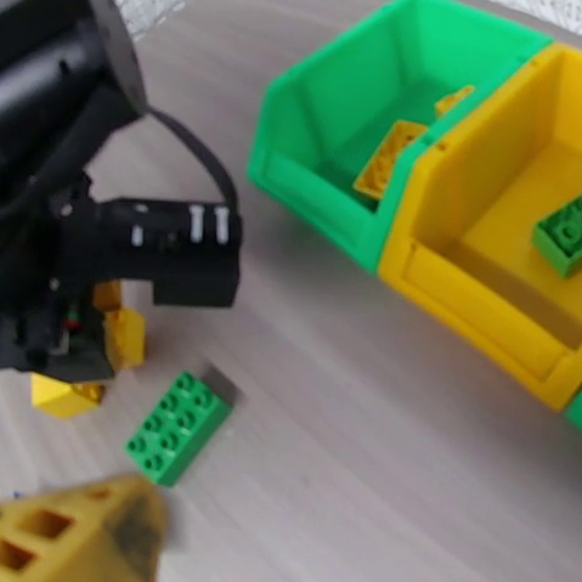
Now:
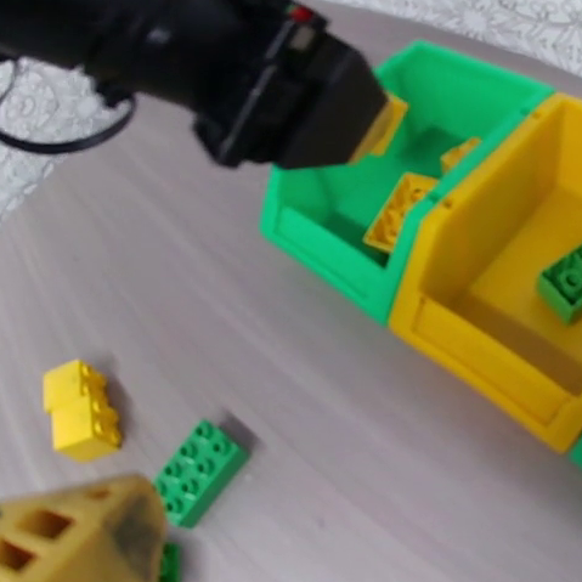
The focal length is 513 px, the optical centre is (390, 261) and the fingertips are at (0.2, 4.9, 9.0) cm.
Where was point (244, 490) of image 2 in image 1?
[226, 446]
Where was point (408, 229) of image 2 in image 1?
[400, 171]
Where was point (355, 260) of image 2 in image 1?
[345, 206]
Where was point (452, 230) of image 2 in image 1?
[446, 175]
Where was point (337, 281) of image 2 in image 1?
[325, 226]
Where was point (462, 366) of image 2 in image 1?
[454, 316]
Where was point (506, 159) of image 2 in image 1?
[502, 104]
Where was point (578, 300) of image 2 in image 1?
[575, 253]
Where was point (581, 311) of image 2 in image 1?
[578, 265]
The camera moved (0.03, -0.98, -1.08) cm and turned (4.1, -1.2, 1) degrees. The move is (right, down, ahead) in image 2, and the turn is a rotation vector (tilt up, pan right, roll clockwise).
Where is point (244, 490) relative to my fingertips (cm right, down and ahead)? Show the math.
In image 1: (226, 446)
Lens distortion: small
Corrected for the turn = (226, 446) rotated by (-4.1, 1.2, -1) degrees = (237, 490)
Shift in x = 237 - 244 = -7 px, too small to triangulate
Estimated depth ≈ 27.0 cm
Right of the camera ≈ -8.6 cm
Down from the camera ≈ 13.5 cm
Offset = (right, down, depth) - fingertips = (-8.6, 13.5, 27.0) - (0.2, 4.9, 9.0) = (-8.8, 8.6, 18.0) cm
Would closing now pinch that exact spot? no
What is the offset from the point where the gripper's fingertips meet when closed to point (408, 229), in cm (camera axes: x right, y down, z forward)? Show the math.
In image 1: (400, 171)
Lens distortion: small
Corrected for the turn = (400, 171) rotated by (-4.1, 1.2, -1) degrees = (409, 208)
Shift in y = 208 - 229 = -21 px
Pixels from centre = 208 - 261 = -53 px
Depth = (focal length × move down - pixels from centre × move ahead) / shift = (513 × (-0.98) - (-53) × (-1.08)) / (-21) = (-502.74 - 57.24) / (-21) = -559.98 / (-21) = 26.7 cm
Right of the camera = (x - centre x) × depth / focal length = (408 - 390) × 26.7 / 513 = 0.9 cm
Down from the camera = (y - centre y) × depth / focal length = (229 - 261) × 26.7 / 513 = -1.7 cm
Offset = (right, down, depth) - fingertips = (0.9, -1.7, 26.7) - (0.2, 4.9, 9.0) = (0.7, -6.6, 17.7) cm
Would closing now pinch that exact spot? no
